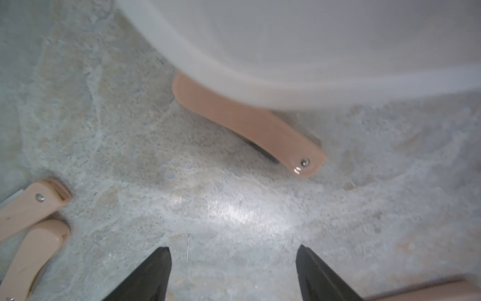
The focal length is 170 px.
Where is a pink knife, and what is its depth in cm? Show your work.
Position in the image: (247, 122)
Opposite edges: (174, 76), (321, 166)
Size in the image = √((321 − 174)² + (166 − 76)²) = 172 px
Actual size ≈ 9.9 cm
Distance from the camera = focal length × actual size ÷ size in the image = 170 × 9.9 ÷ 172 = 9.8 cm
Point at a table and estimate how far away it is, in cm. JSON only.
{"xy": [234, 208], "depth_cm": 12.3}
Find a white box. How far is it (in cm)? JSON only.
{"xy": [312, 51], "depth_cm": 9.4}
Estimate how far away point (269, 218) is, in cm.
12.6
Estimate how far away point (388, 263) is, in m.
0.138
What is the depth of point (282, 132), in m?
0.099
